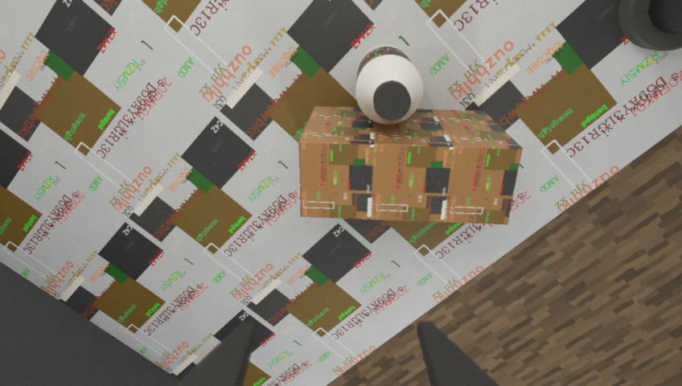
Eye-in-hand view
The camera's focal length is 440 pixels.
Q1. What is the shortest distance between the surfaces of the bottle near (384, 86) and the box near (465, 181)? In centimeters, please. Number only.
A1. 0.8

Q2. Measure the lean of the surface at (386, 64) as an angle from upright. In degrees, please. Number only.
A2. 30

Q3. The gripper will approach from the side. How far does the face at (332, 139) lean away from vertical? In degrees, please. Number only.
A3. 2

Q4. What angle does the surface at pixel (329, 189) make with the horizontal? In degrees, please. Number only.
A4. 0

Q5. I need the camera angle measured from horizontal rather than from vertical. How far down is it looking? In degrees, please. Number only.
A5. 66

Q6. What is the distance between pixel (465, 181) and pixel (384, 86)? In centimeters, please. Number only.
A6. 11.3

